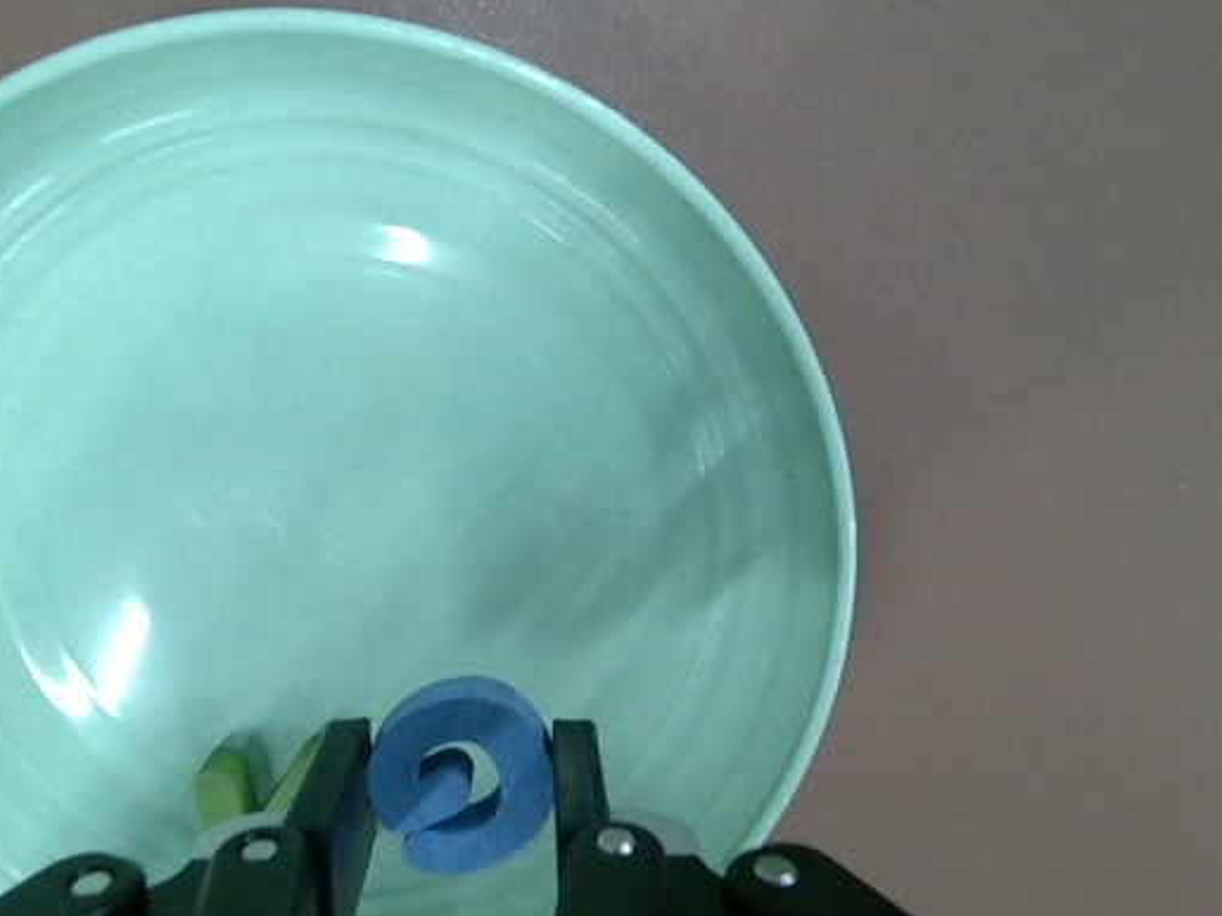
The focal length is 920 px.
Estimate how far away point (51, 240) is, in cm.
16.8
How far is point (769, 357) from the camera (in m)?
0.16
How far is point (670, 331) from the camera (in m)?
0.17
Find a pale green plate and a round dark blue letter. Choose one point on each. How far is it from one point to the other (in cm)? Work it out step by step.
Pale green plate: pixel (231, 338), depth ≈ 17.7 cm
Round dark blue letter: pixel (456, 781), depth ≈ 15.1 cm
Offset in the image plane ≈ 8.8 cm
Depth offset = 17.7 - 15.1 = 2.6 cm
Distance = √(offset in the image plane² + depth offset²) = √(8.8² + 2.6²) = 9.2 cm
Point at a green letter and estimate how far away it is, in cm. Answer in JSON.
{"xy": [231, 777], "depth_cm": 19.0}
